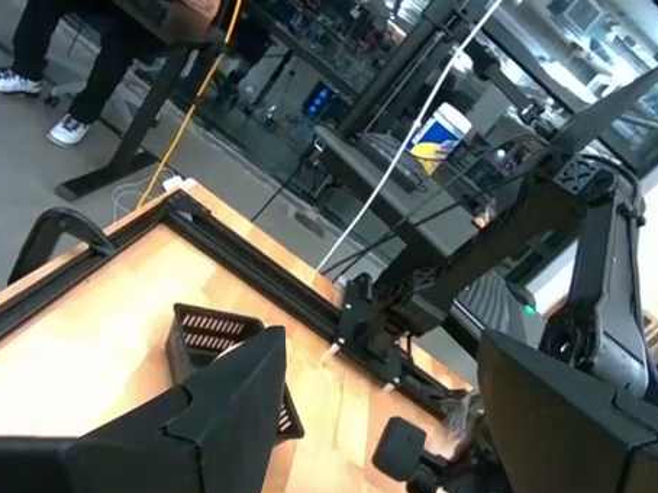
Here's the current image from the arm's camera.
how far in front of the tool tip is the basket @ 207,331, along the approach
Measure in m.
0.372 m

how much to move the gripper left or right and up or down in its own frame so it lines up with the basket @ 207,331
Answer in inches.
6.1 in to the left and 7.6 in down

